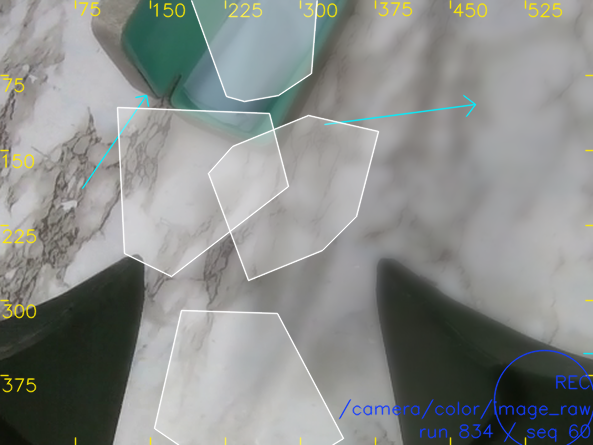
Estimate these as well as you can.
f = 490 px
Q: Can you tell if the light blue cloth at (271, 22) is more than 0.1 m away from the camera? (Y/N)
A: Y.
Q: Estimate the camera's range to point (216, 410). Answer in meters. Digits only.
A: 0.240
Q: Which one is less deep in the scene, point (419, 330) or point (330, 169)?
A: point (419, 330)
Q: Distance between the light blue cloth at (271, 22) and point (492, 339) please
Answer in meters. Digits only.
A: 0.228
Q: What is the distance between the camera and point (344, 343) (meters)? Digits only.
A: 0.241
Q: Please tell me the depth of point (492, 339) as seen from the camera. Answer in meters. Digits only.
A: 0.086
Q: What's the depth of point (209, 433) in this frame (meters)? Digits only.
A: 0.238
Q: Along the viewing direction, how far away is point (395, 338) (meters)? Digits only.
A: 0.120
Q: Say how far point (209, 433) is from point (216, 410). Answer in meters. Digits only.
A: 0.011
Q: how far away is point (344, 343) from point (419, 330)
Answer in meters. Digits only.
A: 0.146
